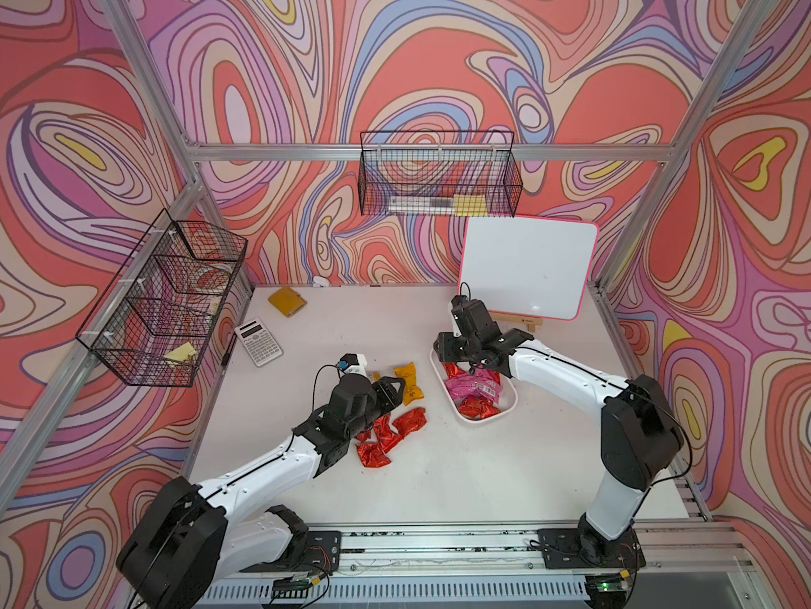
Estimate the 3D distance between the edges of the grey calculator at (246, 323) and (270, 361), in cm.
15.6
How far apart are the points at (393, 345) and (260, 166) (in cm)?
59.0
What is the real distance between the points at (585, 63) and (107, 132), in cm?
96.8
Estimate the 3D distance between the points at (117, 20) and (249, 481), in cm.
86.7
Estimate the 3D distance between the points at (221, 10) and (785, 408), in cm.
127.9
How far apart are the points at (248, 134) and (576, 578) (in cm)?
119.7
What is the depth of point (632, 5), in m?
0.723
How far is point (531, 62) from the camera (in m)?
0.798
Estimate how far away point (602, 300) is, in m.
1.231
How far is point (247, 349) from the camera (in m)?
1.048
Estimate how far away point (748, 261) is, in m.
0.727
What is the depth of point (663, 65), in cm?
79.0
